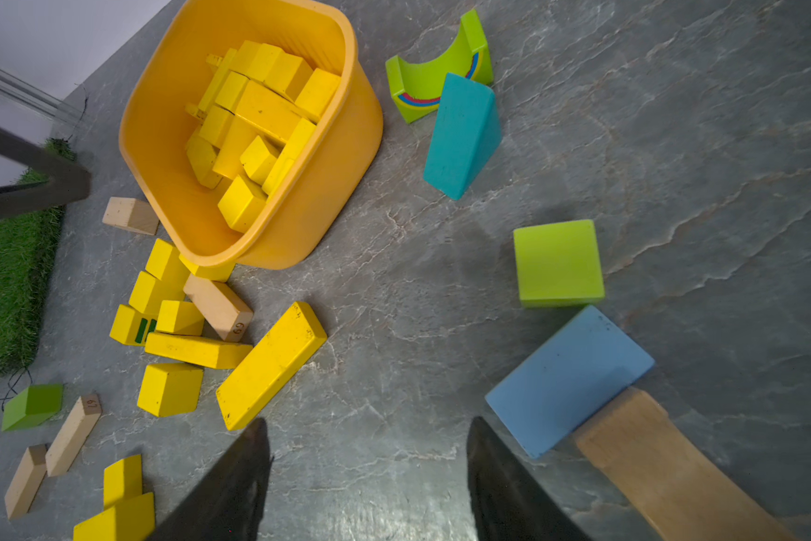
Query: Robot self-check: advance 100 millimetres in gripper direction; still short of the orange plastic tub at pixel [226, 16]?
Result: yes
Query: Lining up with the orange plastic tub — what's the left/right and up/down move for the gripper? Measure in mm.
Result: 120 millimetres to the left / 141 millimetres up
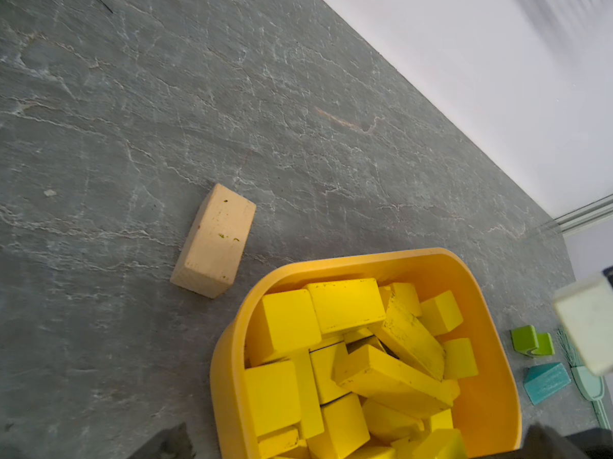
Query: Robot self-check: advance 50 millimetres in gripper direction; still short of the yellow block at pixel [282, 328]?
Result: yes
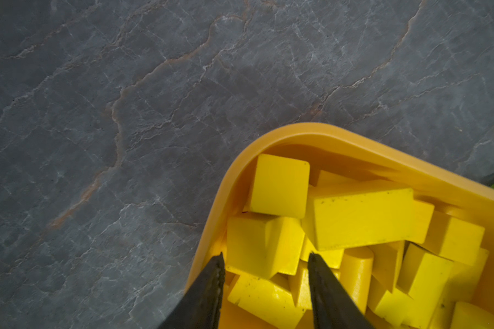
Query: Robot self-check: advance 22 millimetres in gripper direction; still short of the yellow cube at pixel [454, 237]?
Result: yes
